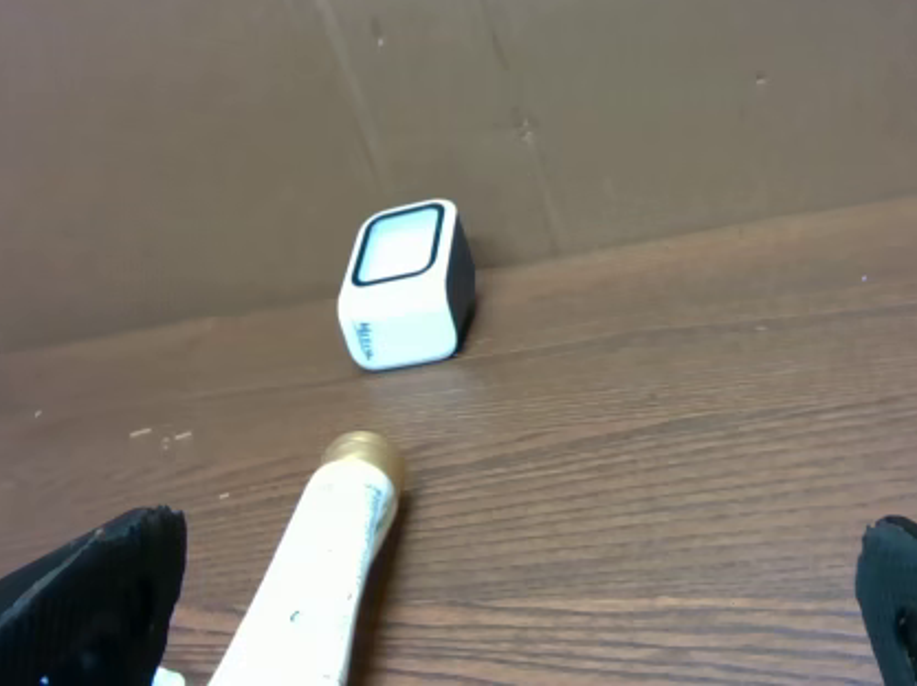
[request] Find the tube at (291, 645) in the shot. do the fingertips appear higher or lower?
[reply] In the shot, the fingertips appear higher than the tube at (291, 645).
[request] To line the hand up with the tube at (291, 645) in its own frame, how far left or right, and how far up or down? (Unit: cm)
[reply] Shift 9.5 centimetres left and 18.2 centimetres down.
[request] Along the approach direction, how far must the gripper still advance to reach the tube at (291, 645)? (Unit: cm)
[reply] Looks like 13.0 centimetres.
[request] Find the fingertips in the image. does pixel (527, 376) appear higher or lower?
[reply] In the image, pixel (527, 376) appears higher than the fingertips.
